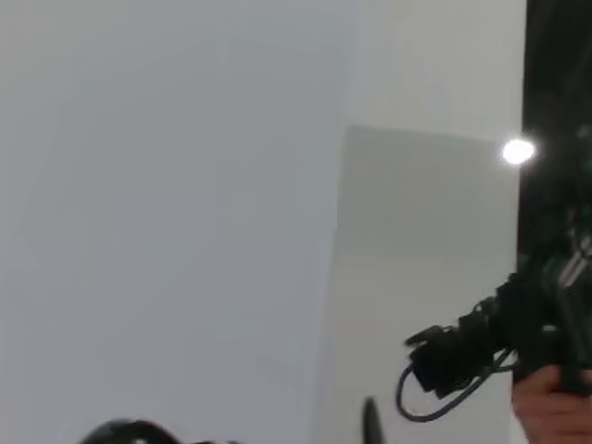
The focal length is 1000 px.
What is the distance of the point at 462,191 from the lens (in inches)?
79.72

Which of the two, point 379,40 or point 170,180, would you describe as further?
point 379,40

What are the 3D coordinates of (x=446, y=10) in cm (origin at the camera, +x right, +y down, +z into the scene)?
(33.6, -47.3, 223.4)

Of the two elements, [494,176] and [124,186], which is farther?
[494,176]

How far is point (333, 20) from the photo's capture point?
100.8cm

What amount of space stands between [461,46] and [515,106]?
0.182 m

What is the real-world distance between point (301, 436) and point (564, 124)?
14.830ft

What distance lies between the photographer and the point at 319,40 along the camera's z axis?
3.269 ft

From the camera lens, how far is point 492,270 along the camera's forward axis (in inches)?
76.83

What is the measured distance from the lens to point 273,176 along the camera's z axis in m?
0.926

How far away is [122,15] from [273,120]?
0.182m

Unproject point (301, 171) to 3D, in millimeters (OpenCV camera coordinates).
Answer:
(5, -47, 932)

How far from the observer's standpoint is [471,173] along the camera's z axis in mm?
2045

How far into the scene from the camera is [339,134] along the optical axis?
0.955 m

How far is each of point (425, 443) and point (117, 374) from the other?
105.1 cm

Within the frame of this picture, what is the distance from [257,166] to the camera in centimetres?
92.8

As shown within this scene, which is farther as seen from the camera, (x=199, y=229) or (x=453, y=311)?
(x=453, y=311)

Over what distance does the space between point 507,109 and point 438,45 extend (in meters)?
0.211

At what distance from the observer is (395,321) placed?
74.20 inches

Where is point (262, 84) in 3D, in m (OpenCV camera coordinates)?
(-0.033, -0.133, 0.965)

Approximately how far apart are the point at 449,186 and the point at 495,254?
0.168m
